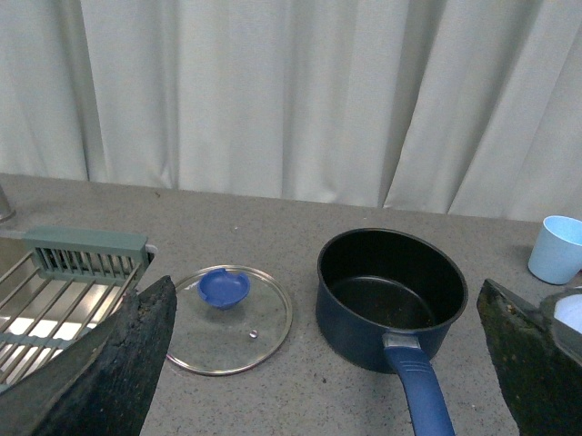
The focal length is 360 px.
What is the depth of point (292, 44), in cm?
56.6
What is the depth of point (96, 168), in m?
0.73
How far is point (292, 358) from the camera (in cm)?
41.3
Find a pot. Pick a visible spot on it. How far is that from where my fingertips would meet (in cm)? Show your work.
Where the fingertips would meet: pixel (327, 289), depth ≈ 10.2 cm
Pot: pixel (393, 292), depth ≈ 50.4 cm
Forward = object depth - fingertip depth = 50.4 - 10.2 = 40.2 cm
Right of the fingertips ≈ 13.2 cm
Down from the fingertips ≈ 7.8 cm
Straight-line distance = √(forward² + right² + down²) = √(40.2² + 13.2² + 7.8²) = 43.0 cm
